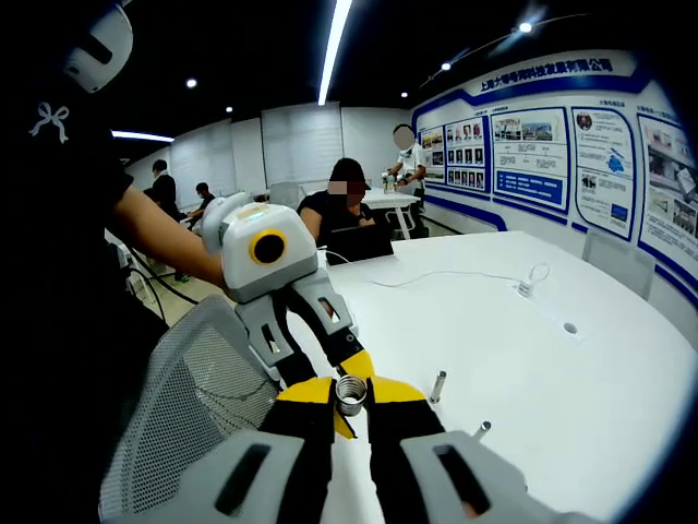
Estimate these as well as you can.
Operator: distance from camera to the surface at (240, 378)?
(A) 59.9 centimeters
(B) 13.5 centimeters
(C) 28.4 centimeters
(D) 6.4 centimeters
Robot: C
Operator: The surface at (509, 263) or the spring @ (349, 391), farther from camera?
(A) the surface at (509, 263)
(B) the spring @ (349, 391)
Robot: A
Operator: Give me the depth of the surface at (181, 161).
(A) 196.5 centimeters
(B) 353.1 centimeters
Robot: B
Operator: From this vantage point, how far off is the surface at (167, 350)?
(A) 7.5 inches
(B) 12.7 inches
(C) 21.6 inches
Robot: A
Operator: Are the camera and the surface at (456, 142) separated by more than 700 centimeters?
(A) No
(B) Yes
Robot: A
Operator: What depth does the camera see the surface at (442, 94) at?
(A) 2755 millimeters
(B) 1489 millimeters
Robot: A
